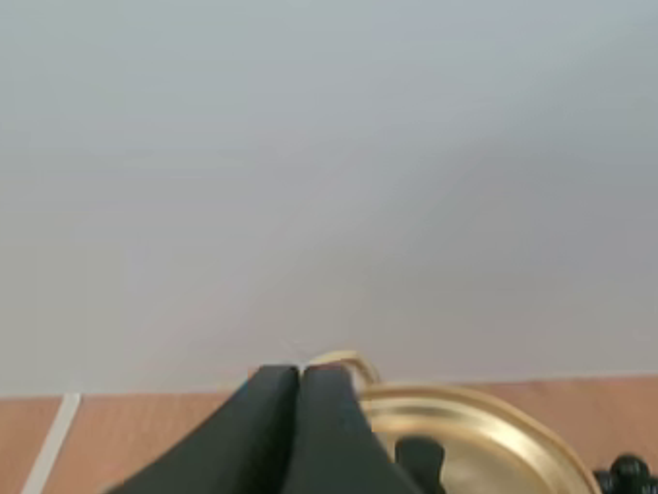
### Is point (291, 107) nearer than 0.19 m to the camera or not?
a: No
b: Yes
a

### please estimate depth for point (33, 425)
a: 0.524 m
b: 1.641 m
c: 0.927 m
a

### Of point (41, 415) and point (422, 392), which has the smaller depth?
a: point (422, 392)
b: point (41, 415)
a

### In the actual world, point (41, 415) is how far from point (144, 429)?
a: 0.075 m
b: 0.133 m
a

